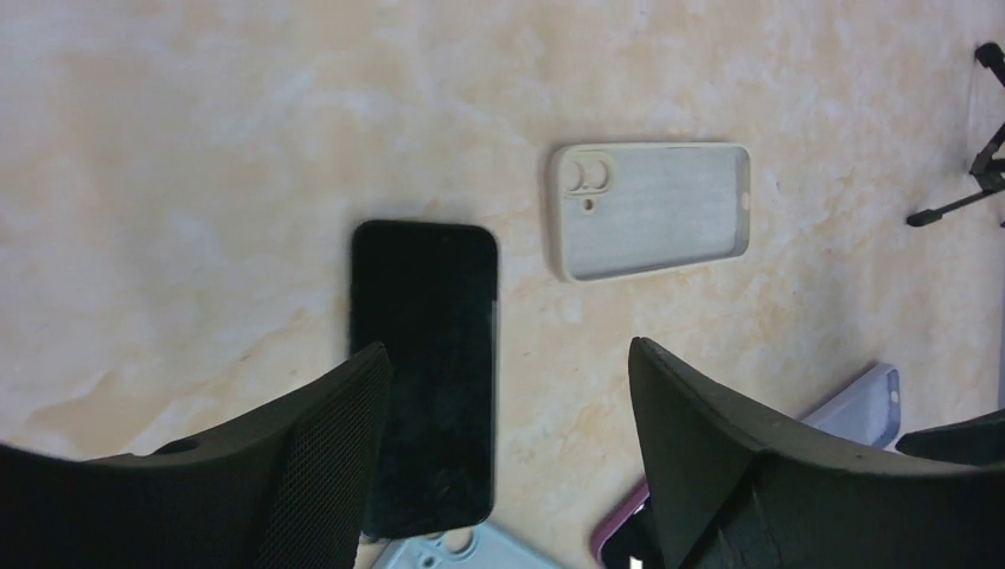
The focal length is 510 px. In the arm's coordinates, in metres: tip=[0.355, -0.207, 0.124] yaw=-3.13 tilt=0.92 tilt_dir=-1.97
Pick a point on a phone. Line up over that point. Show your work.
Phone: at (423, 287)
Spot straight below the gripper: (412, 316)
Error right in the picture ≈ 0.005 m
Error up in the picture ≈ 0.014 m
Picture right, in the arm's axes = (cos(yaw), sin(yaw)) = (cos(-3.13), sin(-3.13)) = (-1.000, -0.012)
Picture up, in the arm's axes = (-sin(yaw), cos(yaw)) = (0.012, -1.000)
Move = error right × picture right + error up × picture up = 0.005 × (-1.000, -0.012) + 0.014 × (0.012, -1.000) = (-0.005, -0.014) m
Target = tip + move = (0.355, -0.207) + (-0.005, -0.014) = (0.350, -0.221) m
Length of the move = √((-0.005)² + (-0.014)²) = 0.015 m
Lined up before the move (within 0.02 m)? 0.015 < 0.02, so yes
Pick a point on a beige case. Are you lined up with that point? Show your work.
Beige case: at (647, 198)
Spot straight below the gripper: (412, 316)
Error right in the picture ≈ 0.148 m
Error up in the picture ≈ 0.063 m
Picture right, in the arm's axes = (cos(yaw), sin(yaw)) = (cos(-3.13), sin(-3.13)) = (-1.000, -0.012)
Picture up, in the arm's axes = (-sin(yaw), cos(yaw)) = (0.012, -1.000)
Move = error right × picture right + error up × picture up = 0.148 × (-1.000, -0.012) + 0.063 × (0.012, -1.000) = (-0.147, -0.065) m
Target = tip + move = (0.355, -0.207) + (-0.147, -0.065) = (0.208, -0.272) m
Length of the move = √((-0.147)² + (-0.065)²) = 0.161 m
Lined up (within 0.02 m)? 0.161 ≥ 0.02, so no
